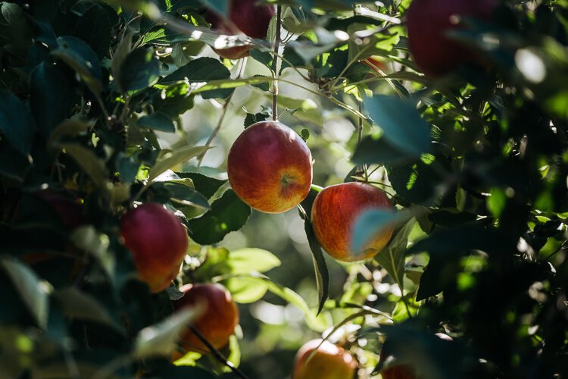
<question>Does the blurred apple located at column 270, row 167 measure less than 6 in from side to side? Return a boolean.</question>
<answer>true</answer>
